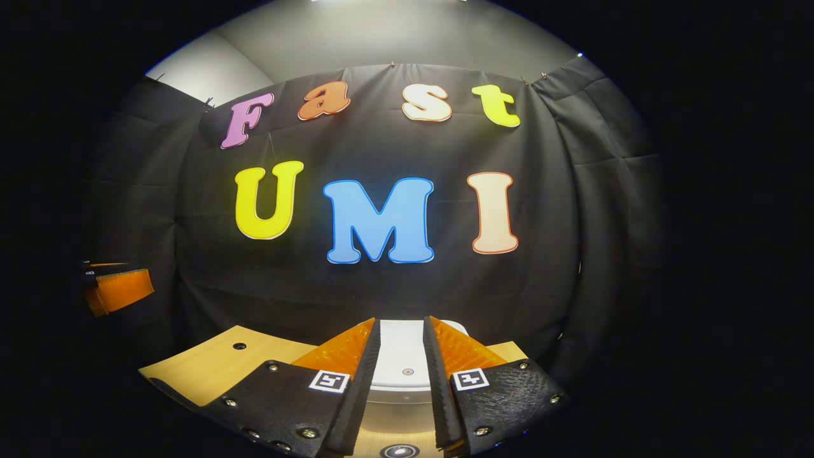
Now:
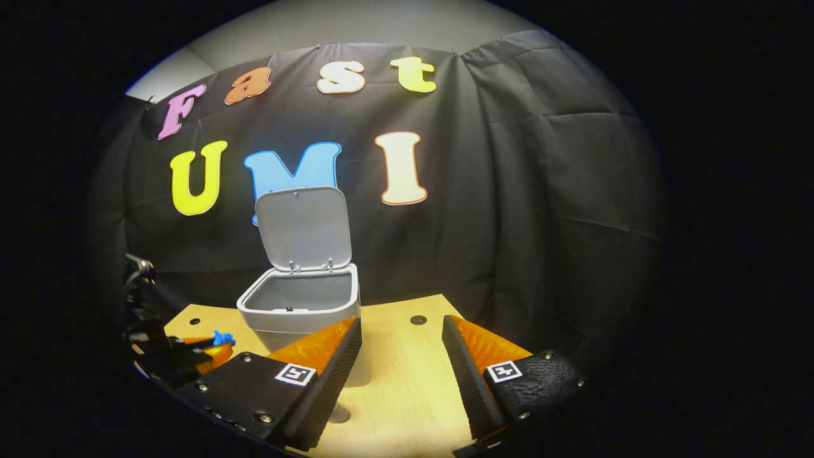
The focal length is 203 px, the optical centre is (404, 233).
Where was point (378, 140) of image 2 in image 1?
[470, 180]
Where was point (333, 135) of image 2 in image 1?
[423, 170]
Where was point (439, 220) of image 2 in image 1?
[524, 268]
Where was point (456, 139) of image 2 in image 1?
[544, 182]
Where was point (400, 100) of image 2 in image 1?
[488, 134]
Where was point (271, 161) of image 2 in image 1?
[355, 192]
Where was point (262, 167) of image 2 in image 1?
[344, 198]
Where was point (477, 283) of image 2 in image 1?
[548, 330]
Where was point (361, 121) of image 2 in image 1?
[451, 156]
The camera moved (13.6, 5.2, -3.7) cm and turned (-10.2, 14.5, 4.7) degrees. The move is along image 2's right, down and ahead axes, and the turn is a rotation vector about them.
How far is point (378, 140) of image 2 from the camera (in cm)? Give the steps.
Same point in image 1: (470, 180)
Lens distortion: too large to triangulate
Estimated depth ≈ 64.7 cm
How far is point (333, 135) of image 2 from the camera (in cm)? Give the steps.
Same point in image 1: (423, 170)
Lens distortion: too large to triangulate
Estimated depth ≈ 59.8 cm
